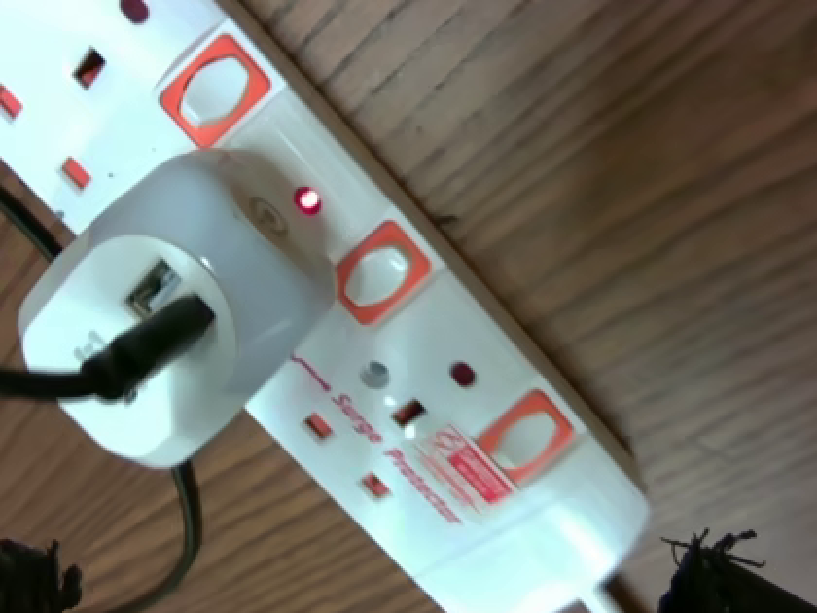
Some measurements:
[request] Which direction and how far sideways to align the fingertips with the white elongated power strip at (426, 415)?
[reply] right by 1.4 cm
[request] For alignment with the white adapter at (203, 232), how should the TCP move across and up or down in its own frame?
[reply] left by 3.0 cm, up by 4.2 cm
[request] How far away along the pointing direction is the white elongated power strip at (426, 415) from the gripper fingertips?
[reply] 6.3 cm
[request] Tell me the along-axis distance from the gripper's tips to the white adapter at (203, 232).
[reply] 4.1 cm
